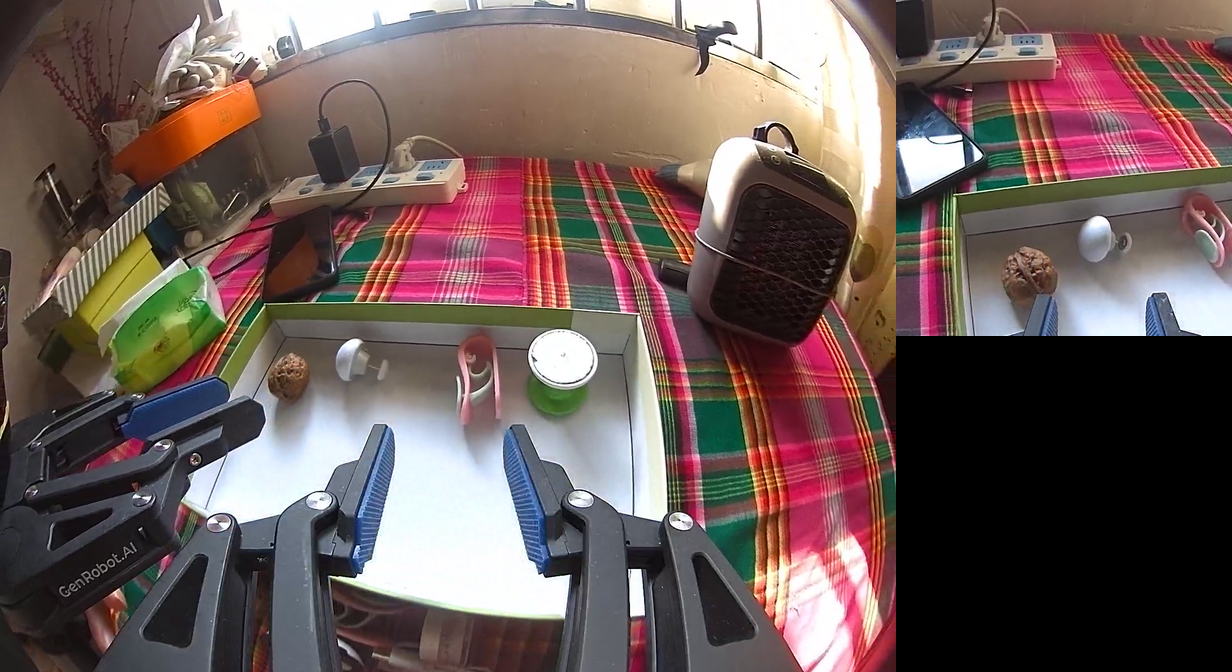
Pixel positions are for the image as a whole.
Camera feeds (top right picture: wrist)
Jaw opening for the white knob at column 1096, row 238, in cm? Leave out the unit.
2.1
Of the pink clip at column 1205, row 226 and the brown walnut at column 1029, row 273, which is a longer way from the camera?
pink clip
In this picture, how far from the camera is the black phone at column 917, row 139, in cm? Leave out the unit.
25.0
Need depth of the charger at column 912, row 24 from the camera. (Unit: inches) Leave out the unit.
11.3
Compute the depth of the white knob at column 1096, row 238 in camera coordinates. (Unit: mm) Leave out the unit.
193
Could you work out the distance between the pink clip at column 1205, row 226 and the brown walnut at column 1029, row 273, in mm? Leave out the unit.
109
